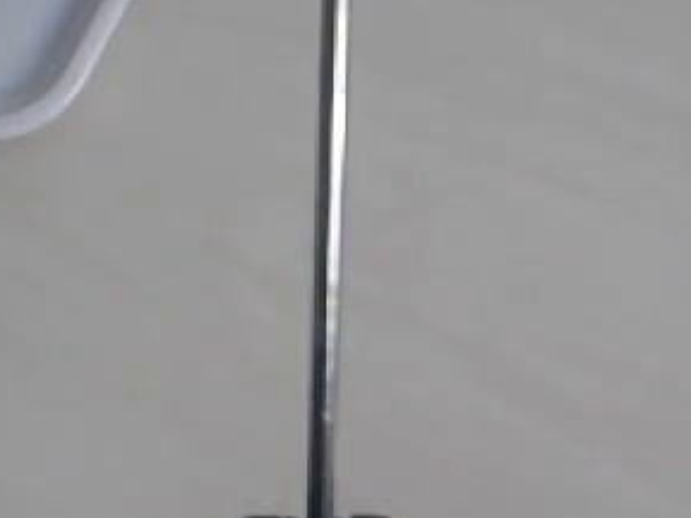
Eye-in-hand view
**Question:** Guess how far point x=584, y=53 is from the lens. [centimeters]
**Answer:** I'd estimate 34.1 centimeters.

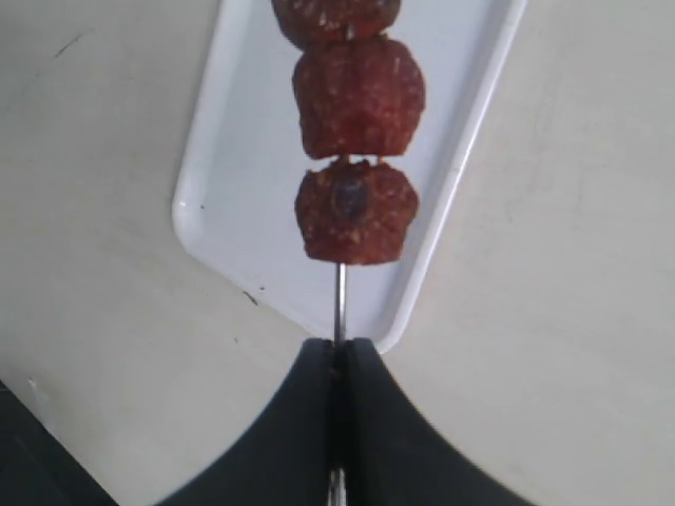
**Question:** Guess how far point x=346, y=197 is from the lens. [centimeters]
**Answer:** I'd estimate 10.1 centimeters.

